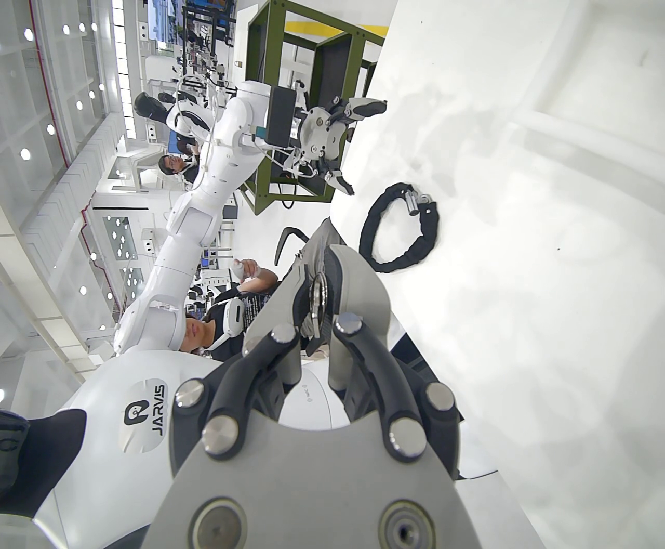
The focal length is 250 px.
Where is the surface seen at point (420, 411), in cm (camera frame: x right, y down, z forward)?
(2.8, 4.2, 7.1)

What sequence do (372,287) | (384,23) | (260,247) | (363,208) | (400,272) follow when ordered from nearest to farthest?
(372,287) → (400,272) → (363,208) → (384,23) → (260,247)

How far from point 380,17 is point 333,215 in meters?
1.423

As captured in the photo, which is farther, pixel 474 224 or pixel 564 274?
pixel 474 224

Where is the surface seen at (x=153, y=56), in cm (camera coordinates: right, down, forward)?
(-352.6, -438.4, 466.1)

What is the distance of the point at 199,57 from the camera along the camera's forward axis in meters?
4.330

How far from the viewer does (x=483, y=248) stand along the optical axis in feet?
1.250

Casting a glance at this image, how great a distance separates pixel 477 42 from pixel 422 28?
144 millimetres

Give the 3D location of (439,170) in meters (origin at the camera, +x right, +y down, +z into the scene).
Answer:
(0.209, -0.178, 0.440)

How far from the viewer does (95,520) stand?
232 mm

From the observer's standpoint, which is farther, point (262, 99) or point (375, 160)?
point (375, 160)

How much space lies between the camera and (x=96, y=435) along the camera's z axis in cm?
29.4

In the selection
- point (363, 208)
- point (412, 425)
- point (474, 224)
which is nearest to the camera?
point (412, 425)

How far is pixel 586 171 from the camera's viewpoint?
0.259m

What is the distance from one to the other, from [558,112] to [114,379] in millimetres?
706

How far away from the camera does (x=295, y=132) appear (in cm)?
39.3

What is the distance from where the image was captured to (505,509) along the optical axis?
905mm

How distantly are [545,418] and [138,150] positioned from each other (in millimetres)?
7494

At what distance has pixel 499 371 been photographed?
1.202 feet

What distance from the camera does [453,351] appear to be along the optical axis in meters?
0.438

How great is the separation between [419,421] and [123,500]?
38.4 centimetres

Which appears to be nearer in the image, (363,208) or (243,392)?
(243,392)

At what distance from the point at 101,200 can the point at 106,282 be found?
1.962m
